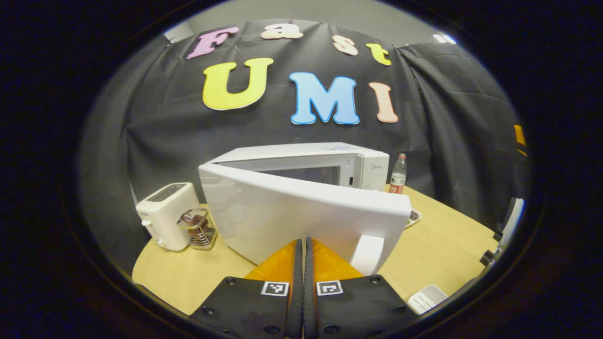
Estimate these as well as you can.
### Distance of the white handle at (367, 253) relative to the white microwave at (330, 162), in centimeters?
It's about 24.8 centimeters.

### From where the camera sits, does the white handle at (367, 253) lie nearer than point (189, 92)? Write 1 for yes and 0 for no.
1

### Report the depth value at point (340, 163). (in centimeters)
Its depth is about 33.4 centimeters.

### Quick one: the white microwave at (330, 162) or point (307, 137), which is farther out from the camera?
Farther: point (307, 137)

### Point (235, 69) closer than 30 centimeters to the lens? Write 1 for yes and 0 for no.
0

